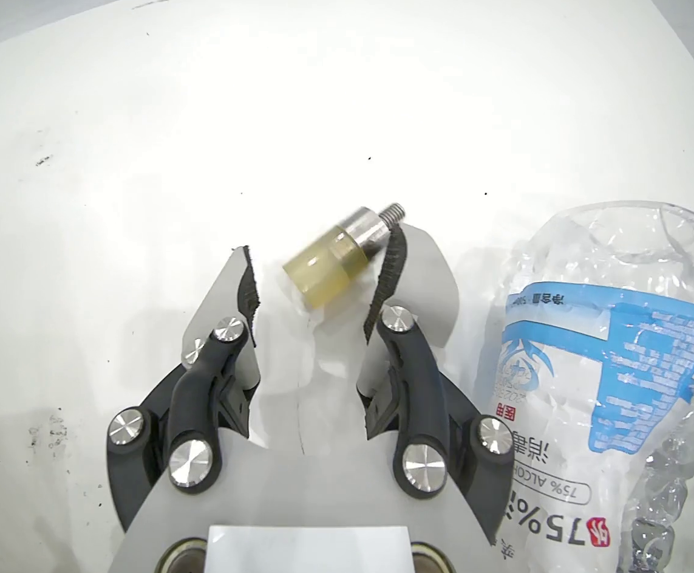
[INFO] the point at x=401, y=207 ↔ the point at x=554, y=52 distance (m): 0.145
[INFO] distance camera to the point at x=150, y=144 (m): 0.158
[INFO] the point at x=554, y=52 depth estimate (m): 0.167
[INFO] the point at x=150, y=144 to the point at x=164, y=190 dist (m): 0.035
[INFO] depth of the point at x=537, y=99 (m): 0.160
